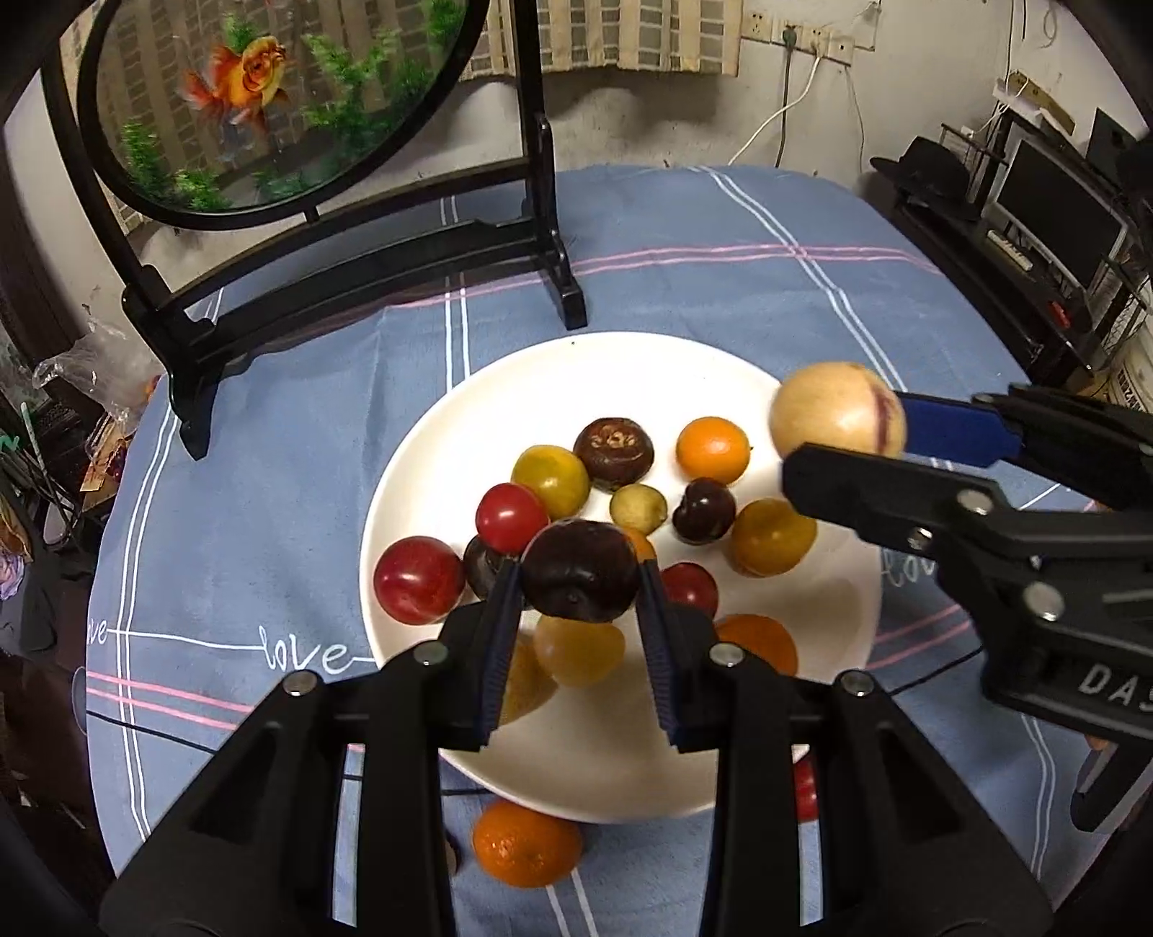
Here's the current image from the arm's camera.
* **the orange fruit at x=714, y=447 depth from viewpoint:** 8.2 inches.
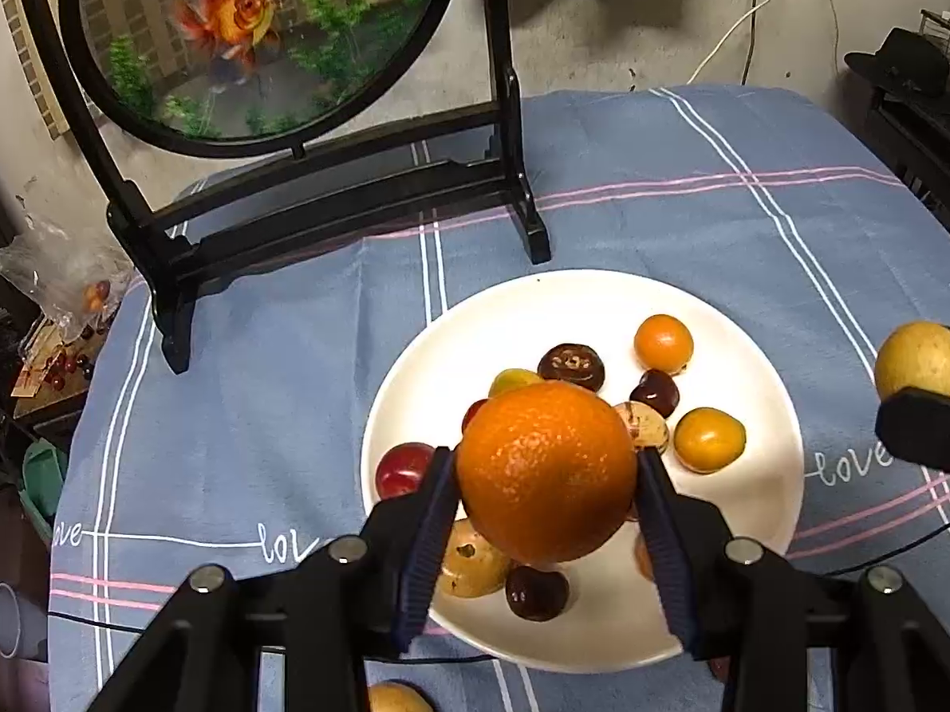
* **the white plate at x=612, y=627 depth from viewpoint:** 8.6 inches.
